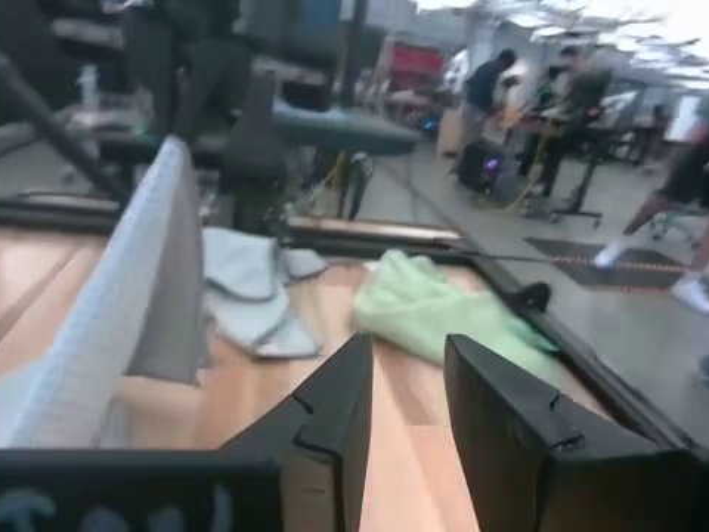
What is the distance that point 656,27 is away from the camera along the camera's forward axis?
4207mm

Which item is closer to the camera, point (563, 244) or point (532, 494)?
point (532, 494)

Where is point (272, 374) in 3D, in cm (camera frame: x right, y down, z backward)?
(-7.7, 10.3, -45.3)

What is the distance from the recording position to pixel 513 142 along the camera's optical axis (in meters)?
4.748

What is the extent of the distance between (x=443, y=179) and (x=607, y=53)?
1898 mm

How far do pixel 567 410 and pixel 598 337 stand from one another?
2836 millimetres

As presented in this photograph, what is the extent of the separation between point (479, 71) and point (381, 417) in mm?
4736

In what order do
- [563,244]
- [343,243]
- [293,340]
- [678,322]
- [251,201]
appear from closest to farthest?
[293,340]
[251,201]
[343,243]
[678,322]
[563,244]

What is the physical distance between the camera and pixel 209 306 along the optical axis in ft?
1.742

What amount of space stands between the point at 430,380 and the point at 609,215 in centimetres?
509.3

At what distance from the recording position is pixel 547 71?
14.581ft

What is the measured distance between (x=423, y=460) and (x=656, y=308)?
3314 mm

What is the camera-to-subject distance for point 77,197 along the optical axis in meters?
0.733

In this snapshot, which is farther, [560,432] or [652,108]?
[652,108]

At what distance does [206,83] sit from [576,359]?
483mm

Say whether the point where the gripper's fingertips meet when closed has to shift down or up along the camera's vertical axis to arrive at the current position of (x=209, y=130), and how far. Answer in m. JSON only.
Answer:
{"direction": "up", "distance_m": 0.106}

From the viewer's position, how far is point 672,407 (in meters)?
2.031

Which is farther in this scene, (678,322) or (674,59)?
(674,59)

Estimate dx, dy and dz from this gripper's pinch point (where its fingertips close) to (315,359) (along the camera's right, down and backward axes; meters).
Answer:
(-0.052, 0.076, -0.379)

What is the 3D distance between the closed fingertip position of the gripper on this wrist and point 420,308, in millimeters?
448

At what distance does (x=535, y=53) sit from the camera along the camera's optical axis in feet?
14.520

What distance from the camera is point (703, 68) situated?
4.265 m

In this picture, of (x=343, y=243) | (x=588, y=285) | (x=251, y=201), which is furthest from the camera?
(x=588, y=285)

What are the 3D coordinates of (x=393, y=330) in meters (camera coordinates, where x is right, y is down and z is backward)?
(0.043, 0.070, -0.524)

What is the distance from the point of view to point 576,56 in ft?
14.290

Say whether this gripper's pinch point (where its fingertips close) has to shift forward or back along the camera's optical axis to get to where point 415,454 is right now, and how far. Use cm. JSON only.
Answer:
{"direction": "forward", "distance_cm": 27.9}

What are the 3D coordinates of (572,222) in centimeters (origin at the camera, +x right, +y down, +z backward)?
(213.1, -42.4, -463.9)
